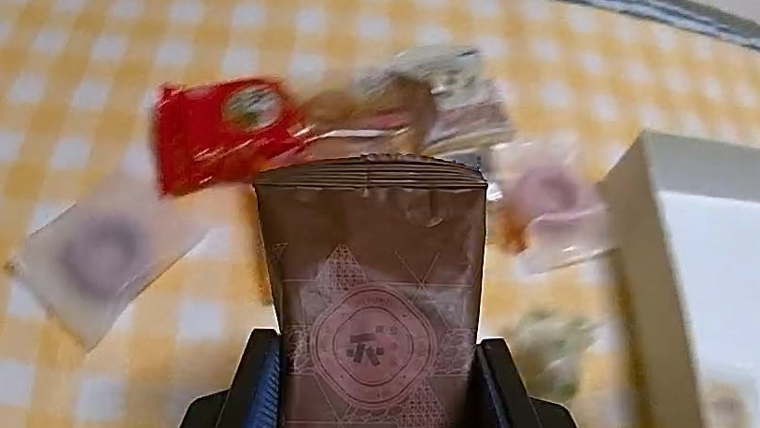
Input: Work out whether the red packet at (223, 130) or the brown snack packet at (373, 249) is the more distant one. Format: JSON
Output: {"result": "red packet"}
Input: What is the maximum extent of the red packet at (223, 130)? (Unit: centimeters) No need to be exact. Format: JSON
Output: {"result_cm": 8}
